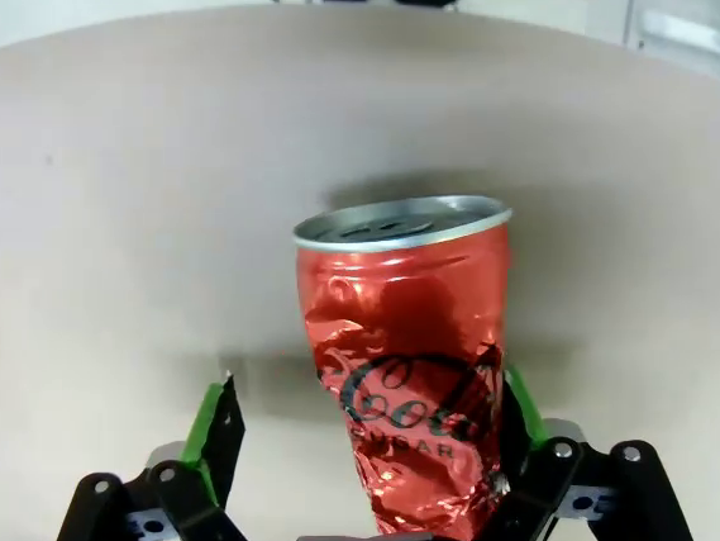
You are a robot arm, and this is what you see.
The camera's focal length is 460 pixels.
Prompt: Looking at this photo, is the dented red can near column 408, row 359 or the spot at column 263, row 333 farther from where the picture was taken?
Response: the spot at column 263, row 333

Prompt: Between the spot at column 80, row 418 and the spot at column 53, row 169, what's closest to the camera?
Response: the spot at column 53, row 169

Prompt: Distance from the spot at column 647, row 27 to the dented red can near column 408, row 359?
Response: 115 mm

